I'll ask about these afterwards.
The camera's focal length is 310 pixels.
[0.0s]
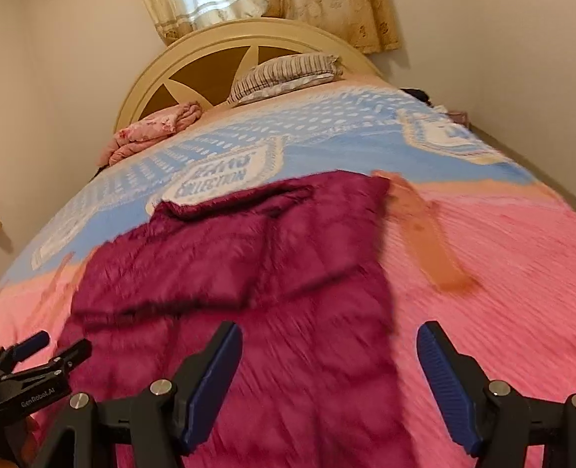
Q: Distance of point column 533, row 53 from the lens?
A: 33.3 inches
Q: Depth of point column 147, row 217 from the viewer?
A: 23.1 inches
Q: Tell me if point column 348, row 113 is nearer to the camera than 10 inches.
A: No
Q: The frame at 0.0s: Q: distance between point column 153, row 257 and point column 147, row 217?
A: 10.2 inches
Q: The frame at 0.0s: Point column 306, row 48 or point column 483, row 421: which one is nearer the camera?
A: Point column 483, row 421
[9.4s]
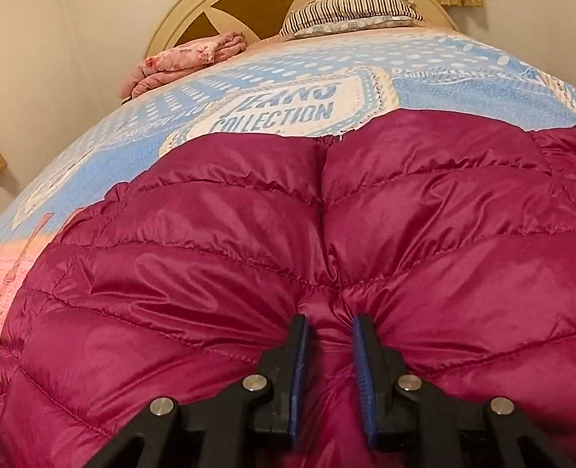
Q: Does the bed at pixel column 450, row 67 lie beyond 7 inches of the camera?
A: Yes
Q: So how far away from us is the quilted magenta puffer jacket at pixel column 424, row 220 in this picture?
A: 4.4 inches
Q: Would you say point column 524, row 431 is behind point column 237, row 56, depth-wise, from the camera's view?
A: No
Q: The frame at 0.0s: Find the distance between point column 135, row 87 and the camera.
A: 66.7 inches
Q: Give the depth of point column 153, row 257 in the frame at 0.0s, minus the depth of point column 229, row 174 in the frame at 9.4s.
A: 8.3 inches
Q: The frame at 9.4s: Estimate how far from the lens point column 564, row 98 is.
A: 10.3 inches
